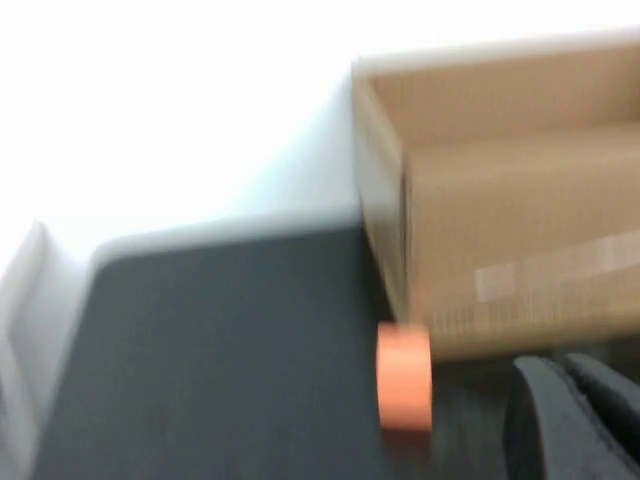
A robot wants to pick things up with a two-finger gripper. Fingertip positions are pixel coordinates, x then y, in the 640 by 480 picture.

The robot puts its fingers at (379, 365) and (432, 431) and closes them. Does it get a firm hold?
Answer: No

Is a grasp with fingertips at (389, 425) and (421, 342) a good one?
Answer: No

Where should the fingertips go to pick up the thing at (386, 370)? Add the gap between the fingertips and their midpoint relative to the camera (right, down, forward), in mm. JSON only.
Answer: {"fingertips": [[360, 384], [448, 384]], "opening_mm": 64, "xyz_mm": [65, 100, 445]}

